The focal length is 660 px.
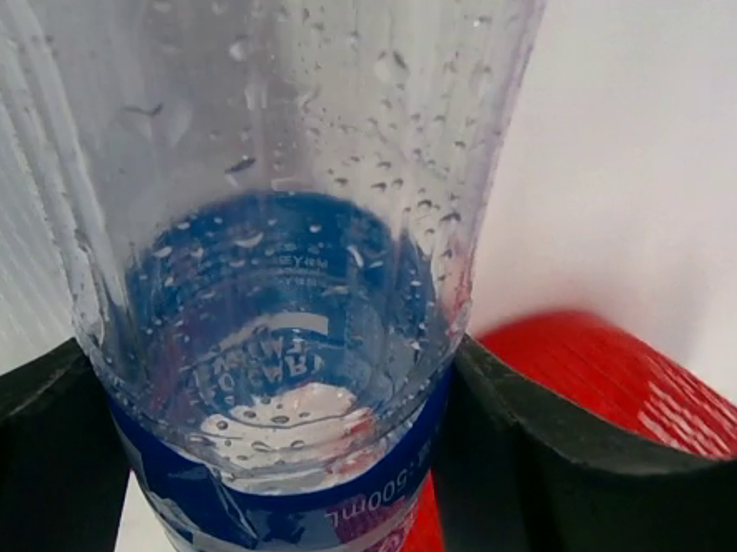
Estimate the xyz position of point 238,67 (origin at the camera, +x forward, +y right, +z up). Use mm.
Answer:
(164, -33, 54)

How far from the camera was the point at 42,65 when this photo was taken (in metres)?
0.150

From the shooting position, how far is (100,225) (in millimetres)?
176

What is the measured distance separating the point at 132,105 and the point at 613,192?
20.9 cm

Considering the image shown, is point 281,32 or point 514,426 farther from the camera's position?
point 281,32

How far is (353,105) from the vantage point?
0.187 m

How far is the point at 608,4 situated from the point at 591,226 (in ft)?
0.335

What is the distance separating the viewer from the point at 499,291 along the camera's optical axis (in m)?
0.295

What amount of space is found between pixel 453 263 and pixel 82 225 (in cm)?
13.7

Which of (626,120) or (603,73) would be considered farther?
(626,120)

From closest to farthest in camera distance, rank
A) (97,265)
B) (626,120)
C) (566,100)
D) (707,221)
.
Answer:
(97,265) < (566,100) < (626,120) < (707,221)

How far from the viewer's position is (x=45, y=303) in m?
0.196

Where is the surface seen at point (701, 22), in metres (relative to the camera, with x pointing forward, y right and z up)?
(0.250, 0.124, 0.095)

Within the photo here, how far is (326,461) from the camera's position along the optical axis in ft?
0.316

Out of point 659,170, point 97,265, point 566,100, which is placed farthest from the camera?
point 659,170

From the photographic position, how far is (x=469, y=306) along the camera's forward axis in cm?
28.0

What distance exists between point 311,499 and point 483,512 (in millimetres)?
25

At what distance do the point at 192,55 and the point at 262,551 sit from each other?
0.116 metres

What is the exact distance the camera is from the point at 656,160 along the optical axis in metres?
0.288

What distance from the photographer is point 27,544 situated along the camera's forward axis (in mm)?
81

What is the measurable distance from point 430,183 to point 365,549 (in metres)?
0.138

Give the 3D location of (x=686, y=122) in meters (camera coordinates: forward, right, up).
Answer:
(0.282, 0.132, 0.065)

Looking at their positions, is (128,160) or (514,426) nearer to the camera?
(514,426)
